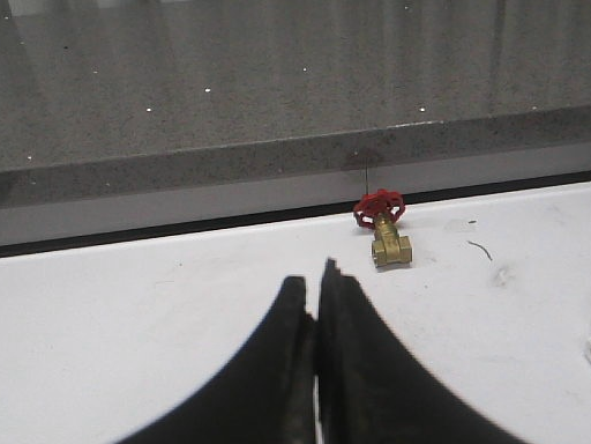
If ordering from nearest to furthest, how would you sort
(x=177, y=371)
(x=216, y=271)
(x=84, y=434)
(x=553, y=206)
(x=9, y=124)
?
(x=84, y=434) < (x=177, y=371) < (x=216, y=271) < (x=553, y=206) < (x=9, y=124)

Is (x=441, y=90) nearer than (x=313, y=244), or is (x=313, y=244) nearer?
(x=313, y=244)

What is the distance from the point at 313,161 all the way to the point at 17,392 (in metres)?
0.32

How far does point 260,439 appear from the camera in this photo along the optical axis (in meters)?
0.07

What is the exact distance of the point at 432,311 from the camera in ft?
1.55

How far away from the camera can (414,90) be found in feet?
2.04

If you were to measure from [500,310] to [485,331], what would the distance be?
0.094 feet

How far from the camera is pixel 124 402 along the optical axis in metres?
0.43

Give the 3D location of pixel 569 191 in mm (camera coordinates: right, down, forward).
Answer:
(295, -33, 598)

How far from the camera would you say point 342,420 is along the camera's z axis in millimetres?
81

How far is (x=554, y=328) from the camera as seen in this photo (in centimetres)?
44.5

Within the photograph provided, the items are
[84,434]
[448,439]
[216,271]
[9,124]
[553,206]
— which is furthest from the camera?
[9,124]

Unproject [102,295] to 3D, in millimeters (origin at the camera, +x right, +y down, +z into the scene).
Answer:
(-175, 66, 531)

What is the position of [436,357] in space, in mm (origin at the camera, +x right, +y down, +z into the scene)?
(107, 103, 433)

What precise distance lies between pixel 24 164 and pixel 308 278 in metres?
0.29

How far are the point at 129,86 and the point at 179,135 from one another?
0.573 feet

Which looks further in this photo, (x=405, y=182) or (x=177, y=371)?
(x=405, y=182)

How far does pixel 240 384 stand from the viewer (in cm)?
8.1

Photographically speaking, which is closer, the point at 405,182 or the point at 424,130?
the point at 424,130

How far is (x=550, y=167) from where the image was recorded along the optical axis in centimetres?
60.3

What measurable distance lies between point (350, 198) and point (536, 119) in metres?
0.20

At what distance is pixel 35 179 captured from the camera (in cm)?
55.5

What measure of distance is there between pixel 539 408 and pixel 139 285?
0.35 m
